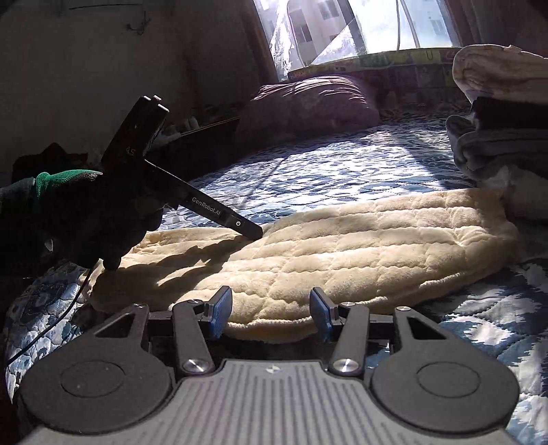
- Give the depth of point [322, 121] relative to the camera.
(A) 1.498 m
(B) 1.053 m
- B
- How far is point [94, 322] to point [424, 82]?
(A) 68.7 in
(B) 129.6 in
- A
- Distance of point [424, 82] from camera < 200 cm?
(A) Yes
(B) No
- A
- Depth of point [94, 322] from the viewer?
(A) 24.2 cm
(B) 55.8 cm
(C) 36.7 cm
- A
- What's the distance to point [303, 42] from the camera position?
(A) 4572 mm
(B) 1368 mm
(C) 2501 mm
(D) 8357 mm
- B
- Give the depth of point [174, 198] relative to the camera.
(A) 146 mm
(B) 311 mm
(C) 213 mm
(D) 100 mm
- C
